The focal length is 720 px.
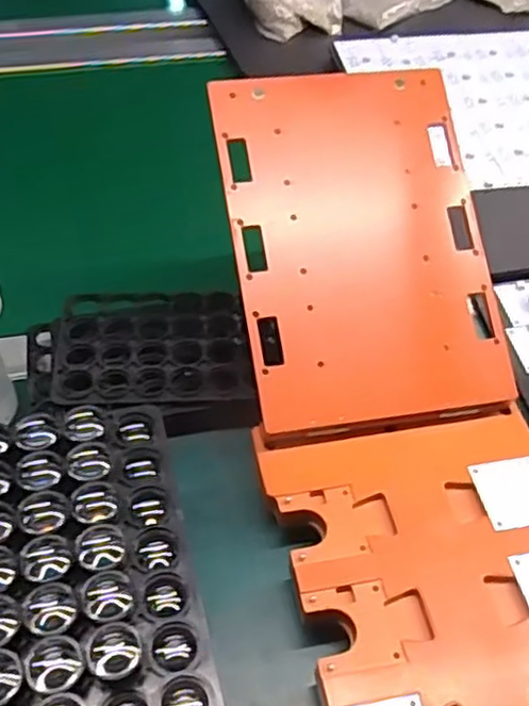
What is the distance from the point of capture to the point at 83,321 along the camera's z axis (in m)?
0.50

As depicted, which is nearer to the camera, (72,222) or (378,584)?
(378,584)

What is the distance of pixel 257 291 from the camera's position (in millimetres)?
440

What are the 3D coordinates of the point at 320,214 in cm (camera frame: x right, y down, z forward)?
(3.5, -8.6, 46.0)

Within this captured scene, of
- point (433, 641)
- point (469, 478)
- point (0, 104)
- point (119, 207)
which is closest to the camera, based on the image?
point (433, 641)

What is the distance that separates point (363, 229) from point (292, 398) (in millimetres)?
120

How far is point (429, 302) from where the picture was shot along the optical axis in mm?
448

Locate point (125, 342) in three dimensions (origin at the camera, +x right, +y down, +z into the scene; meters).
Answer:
(-0.094, -0.007, 0.484)

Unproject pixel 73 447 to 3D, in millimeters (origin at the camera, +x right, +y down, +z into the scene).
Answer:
(-93, 46, 346)

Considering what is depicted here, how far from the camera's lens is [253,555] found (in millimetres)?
415

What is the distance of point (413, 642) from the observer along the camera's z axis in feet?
1.15

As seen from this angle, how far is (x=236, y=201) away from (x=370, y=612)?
255mm

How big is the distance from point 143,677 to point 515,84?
0.69 m

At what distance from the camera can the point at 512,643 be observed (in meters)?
0.35

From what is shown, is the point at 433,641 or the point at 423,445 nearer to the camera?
the point at 433,641

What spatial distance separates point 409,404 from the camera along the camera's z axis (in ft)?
1.42

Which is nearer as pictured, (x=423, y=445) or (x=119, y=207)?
(x=423, y=445)

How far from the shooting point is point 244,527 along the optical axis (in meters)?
0.43

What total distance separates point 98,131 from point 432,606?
2.330ft

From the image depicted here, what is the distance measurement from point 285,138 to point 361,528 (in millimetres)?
250

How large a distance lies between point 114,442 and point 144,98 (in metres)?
0.62

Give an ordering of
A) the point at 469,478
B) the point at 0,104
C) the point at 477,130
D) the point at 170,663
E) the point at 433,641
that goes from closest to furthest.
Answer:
1. the point at 170,663
2. the point at 433,641
3. the point at 469,478
4. the point at 477,130
5. the point at 0,104

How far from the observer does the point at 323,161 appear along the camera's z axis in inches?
18.50
